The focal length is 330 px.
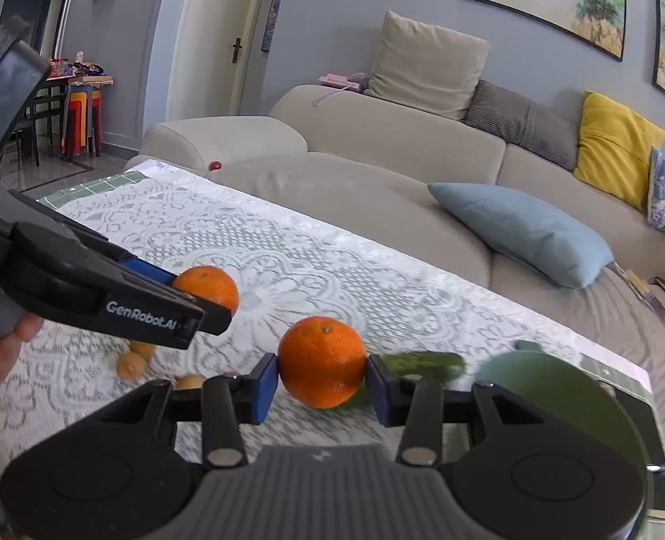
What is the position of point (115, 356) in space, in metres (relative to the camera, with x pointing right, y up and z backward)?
(-0.193, -0.076, -0.242)

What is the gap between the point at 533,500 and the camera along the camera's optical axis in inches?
1.48

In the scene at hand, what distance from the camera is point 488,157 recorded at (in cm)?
109.5

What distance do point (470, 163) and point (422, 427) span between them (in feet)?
4.053

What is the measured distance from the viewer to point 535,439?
5.3 centimetres

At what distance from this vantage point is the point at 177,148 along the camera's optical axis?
2.708 feet

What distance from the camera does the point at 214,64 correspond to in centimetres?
234.2

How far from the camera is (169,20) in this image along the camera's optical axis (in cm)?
164.4

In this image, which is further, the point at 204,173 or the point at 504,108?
the point at 504,108

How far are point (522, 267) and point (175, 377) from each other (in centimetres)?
68.9

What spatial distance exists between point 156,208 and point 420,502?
59.5cm

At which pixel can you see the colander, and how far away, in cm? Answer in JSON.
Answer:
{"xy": [549, 383], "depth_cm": 23.8}

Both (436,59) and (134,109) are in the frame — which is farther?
(134,109)

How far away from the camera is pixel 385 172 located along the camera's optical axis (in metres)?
1.033

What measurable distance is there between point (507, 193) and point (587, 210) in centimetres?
59.5

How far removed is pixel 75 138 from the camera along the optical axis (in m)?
1.860

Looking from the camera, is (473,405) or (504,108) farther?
(504,108)

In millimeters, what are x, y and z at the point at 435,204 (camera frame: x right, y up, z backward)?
(266, 171, -821)
